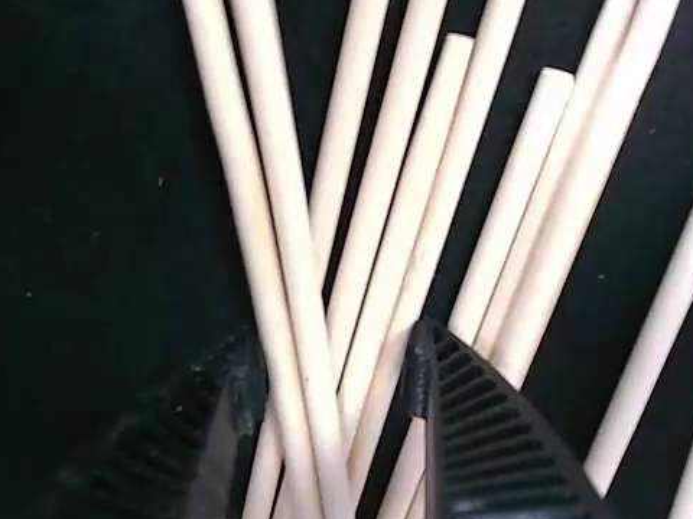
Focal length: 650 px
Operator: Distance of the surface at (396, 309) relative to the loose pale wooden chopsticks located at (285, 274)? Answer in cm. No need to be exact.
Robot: 2 cm
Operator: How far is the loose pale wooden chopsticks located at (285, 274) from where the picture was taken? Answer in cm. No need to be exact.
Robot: 12 cm
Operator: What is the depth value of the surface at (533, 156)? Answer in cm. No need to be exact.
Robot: 12 cm
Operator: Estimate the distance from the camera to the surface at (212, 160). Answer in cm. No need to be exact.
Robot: 12 cm
